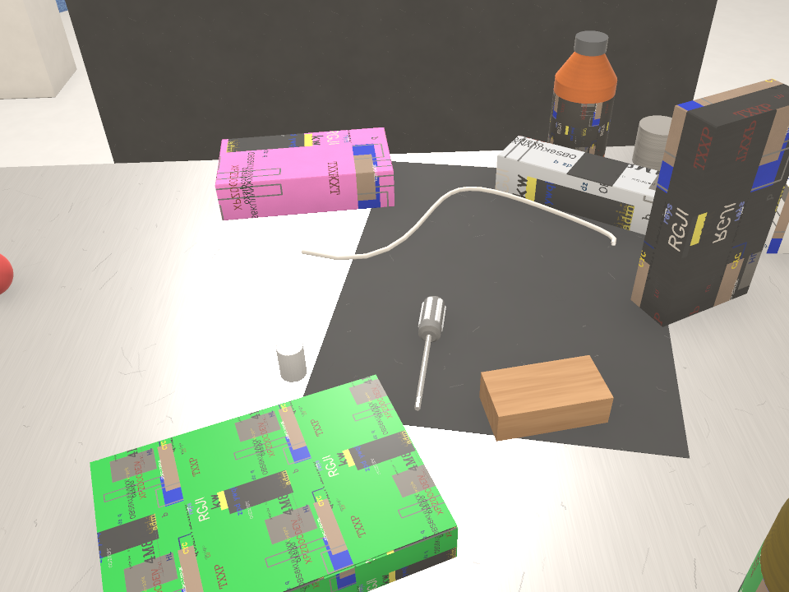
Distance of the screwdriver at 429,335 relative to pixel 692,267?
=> 7.9 inches
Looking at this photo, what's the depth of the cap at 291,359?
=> 20.8 inches
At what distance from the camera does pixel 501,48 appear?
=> 41.9 inches
